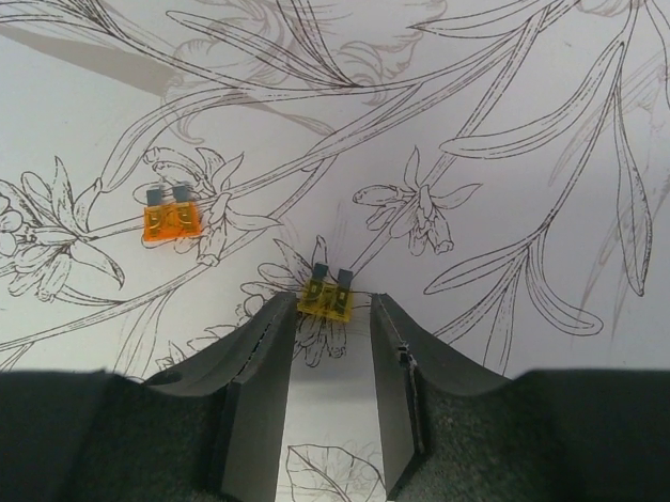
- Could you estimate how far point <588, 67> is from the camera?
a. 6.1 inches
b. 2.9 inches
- a. 6.1 inches
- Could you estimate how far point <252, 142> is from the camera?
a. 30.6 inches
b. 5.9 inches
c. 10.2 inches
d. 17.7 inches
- b. 5.9 inches
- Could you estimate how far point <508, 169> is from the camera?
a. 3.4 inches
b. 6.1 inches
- b. 6.1 inches
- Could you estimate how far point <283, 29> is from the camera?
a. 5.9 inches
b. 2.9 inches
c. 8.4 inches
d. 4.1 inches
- a. 5.9 inches
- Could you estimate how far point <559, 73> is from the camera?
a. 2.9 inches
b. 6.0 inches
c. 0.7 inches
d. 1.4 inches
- b. 6.0 inches
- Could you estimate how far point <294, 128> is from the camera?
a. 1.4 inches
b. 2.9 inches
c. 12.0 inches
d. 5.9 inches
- d. 5.9 inches
